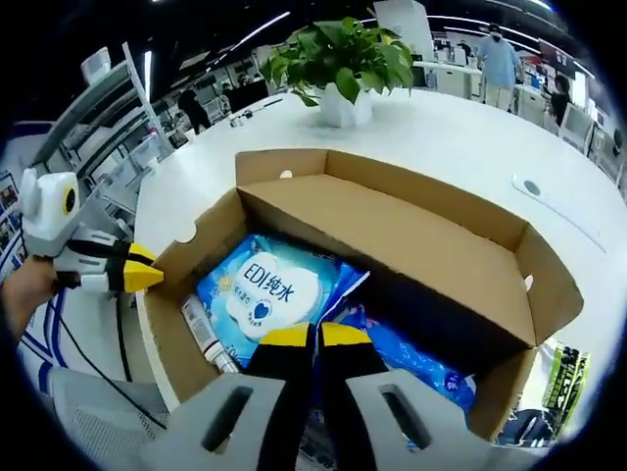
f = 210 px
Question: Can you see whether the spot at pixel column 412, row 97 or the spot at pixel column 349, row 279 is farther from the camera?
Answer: spot at pixel column 412, row 97

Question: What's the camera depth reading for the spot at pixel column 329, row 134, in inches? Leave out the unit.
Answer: 18.5

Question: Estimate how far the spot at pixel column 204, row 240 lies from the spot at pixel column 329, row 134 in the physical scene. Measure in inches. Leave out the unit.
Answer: 15.6

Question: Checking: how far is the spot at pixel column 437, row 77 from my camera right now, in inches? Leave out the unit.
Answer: 70.5

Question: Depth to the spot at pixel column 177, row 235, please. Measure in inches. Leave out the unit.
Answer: 14.0

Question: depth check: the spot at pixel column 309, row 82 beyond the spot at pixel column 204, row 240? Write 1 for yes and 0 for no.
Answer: 1

